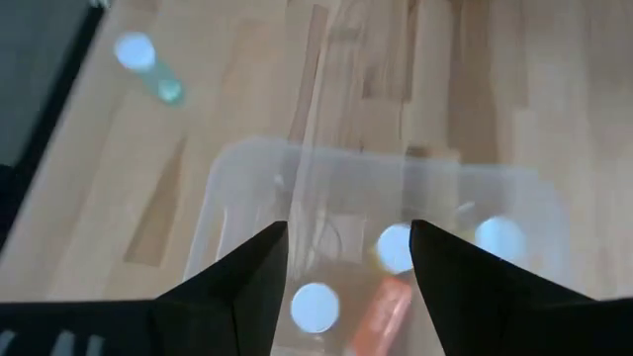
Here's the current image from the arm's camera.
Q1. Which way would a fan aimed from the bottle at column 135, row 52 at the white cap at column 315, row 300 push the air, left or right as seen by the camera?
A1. right

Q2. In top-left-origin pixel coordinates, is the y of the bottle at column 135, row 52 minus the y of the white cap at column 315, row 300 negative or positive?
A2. negative

